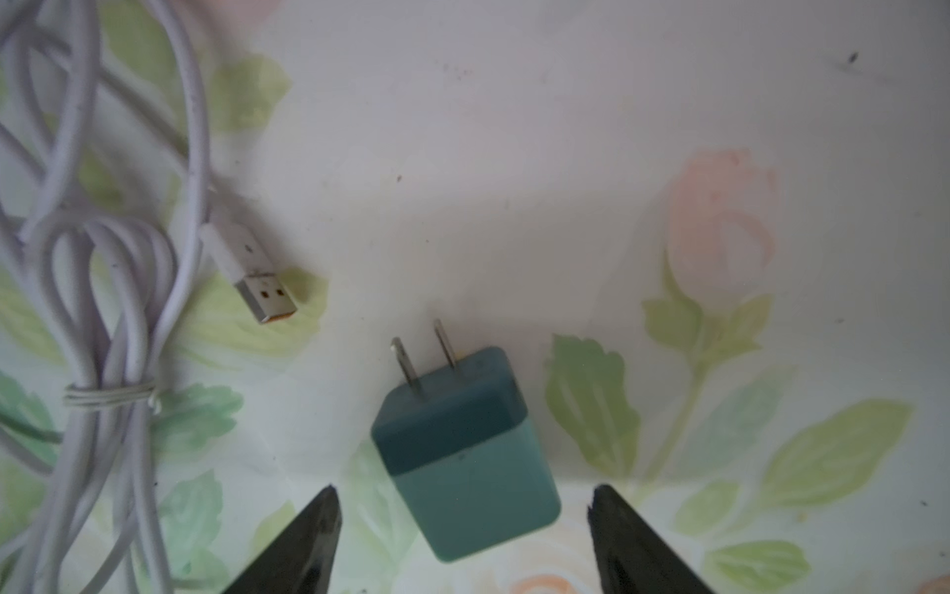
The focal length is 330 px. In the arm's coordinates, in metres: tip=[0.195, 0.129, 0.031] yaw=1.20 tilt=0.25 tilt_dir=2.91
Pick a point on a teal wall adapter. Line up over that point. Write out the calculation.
Teal wall adapter: at (463, 453)
Where the gripper would land: (468, 500)
Error right in the picture ≈ -0.001 m
Error up in the picture ≈ 0.014 m
Picture right, in the arm's axes = (cos(yaw), sin(yaw)) = (cos(1.20), sin(1.20)) = (0.362, 0.932)
Picture up, in the arm's axes = (-sin(yaw), cos(yaw)) = (-0.932, 0.362)
Move = error right × picture right + error up × picture up = -0.001 × (0.362, 0.932) + 0.014 × (-0.932, 0.362) = (-0.013, 0.004) m
New position = tip + move = (0.195, 0.129) + (-0.013, 0.004) = (0.182, 0.133) m
Length of the move = √((-0.013)² + 0.004²) = 0.014 m
Lined up before the move (within 0.02 m)? 0.014 < 0.02, so yes
